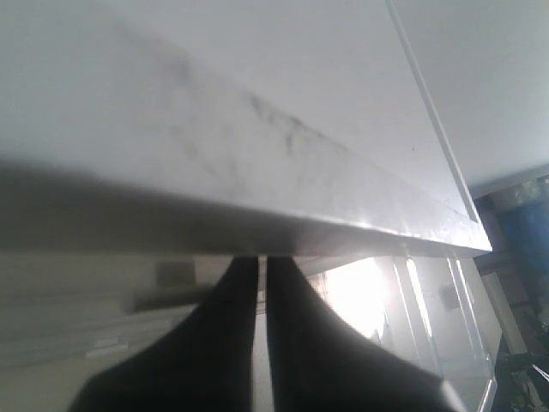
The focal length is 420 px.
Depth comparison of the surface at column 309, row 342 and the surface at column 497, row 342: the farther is the surface at column 497, row 342.
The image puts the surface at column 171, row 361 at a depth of 6 cm.
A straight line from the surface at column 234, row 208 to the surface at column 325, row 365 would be 3 cm long.
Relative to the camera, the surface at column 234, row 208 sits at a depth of 6 cm.
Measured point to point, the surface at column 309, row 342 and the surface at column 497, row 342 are 215 cm apart.
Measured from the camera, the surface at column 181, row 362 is 6 cm away.
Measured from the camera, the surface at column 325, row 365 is 6 cm away.
